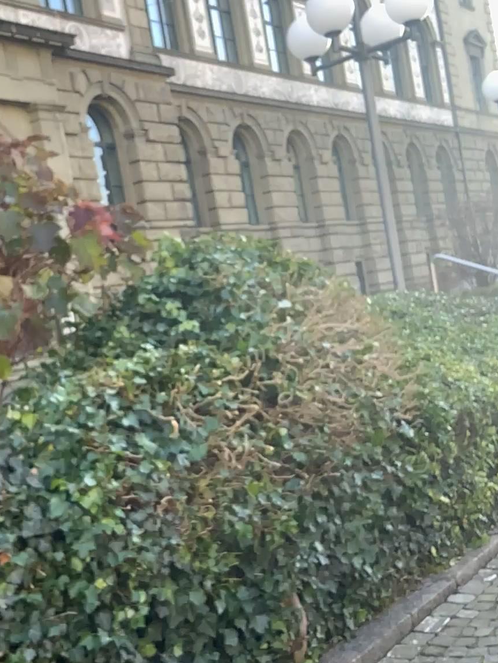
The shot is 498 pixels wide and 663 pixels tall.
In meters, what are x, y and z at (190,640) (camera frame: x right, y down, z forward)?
(-0.22, 1.14, 3.39)

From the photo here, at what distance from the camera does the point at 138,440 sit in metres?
3.41

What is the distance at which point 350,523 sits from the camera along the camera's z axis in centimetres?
425

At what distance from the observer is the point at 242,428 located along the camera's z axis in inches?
153

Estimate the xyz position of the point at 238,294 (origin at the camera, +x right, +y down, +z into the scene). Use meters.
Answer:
(-0.05, -0.18, 4.44)

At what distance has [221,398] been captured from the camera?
3.76 metres

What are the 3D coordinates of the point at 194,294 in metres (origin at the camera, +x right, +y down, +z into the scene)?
(-0.27, -0.18, 4.53)

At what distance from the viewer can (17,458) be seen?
10.1ft

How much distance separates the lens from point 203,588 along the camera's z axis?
3.44m

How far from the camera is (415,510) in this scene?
491 centimetres

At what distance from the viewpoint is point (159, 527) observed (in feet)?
10.8

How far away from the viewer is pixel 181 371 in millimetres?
3698
